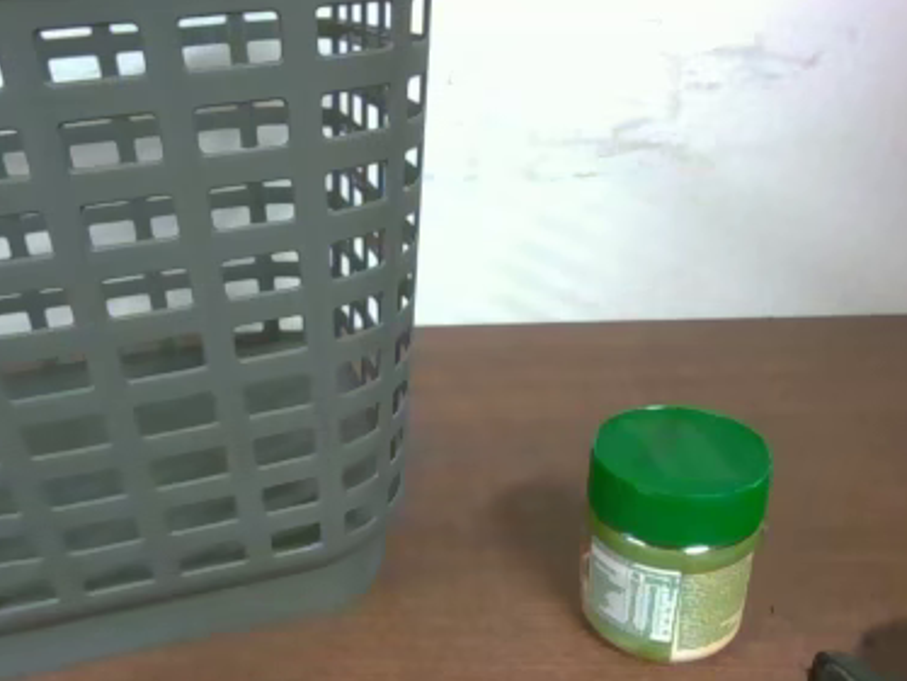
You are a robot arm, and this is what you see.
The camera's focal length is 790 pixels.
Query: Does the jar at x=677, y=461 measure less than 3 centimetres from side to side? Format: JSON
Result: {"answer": false}
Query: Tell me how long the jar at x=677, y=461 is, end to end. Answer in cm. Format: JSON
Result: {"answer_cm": 10.1}
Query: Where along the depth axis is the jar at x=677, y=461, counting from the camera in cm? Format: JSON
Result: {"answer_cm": 29.4}
